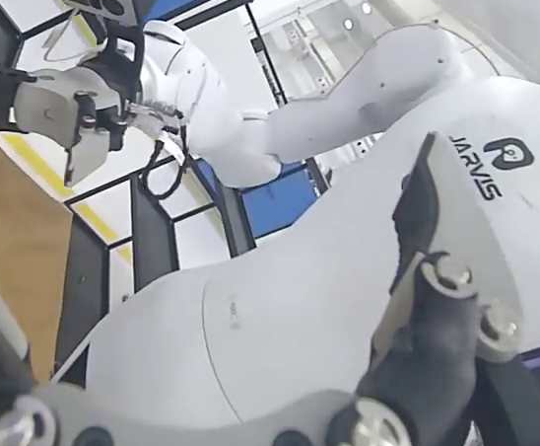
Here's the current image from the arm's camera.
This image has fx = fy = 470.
spatial distance the point at (489, 8) to the point at (178, 330) (inches) ... 227.0
depth of the point at (178, 330) (inches) ... 22.1
Distance (the point at (262, 248), the point at (539, 14)) (inches) ... 218.6
camera range to the point at (262, 248) (inches) ... 23.1
estimated depth of the point at (489, 8) (inches) ... 202.3
range to the point at (495, 419) (inches) ... 3.3
closer to viewer the point at (539, 14) vs the point at (435, 150) ... point at (435, 150)
range to the point at (129, 337) (inches) ... 23.4
